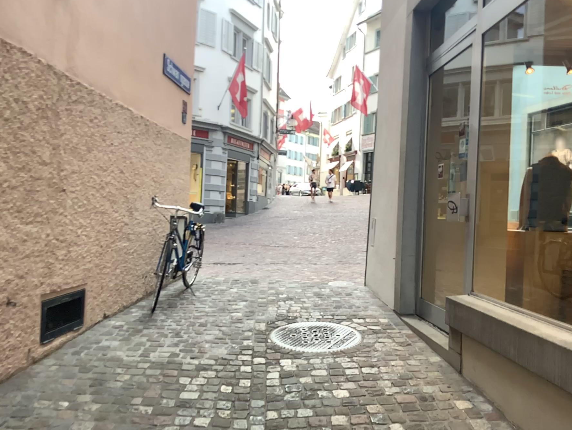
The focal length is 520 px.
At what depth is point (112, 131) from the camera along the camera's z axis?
432 centimetres

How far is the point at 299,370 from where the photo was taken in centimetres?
341

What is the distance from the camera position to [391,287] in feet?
15.6

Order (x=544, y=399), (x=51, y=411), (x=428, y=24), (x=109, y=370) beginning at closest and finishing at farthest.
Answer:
(x=544, y=399) → (x=51, y=411) → (x=109, y=370) → (x=428, y=24)

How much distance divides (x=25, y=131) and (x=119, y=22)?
1.71 metres

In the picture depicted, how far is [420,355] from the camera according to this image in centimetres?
360

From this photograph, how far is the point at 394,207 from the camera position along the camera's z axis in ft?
15.7

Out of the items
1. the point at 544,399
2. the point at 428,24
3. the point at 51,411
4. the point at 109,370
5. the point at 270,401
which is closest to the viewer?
the point at 544,399

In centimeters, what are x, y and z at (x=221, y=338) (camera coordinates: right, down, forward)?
(-51, 97, 407)

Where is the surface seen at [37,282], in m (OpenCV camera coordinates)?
(-1.57, 0.42, 3.26)

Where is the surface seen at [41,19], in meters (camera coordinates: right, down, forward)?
(-1.52, -1.22, 3.22)

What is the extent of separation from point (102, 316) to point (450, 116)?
352 cm

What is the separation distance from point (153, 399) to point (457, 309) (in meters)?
1.84

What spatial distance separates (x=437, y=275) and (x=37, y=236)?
3.22m

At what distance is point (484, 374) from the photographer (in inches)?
111

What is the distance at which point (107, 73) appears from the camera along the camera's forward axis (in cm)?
417

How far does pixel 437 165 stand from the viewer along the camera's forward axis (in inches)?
182

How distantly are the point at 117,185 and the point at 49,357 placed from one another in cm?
158

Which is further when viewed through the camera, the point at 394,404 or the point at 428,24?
the point at 428,24

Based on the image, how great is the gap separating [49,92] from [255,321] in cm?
246

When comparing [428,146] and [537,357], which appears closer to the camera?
[537,357]

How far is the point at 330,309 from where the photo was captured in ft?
16.3

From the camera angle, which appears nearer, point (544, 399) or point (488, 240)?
point (544, 399)
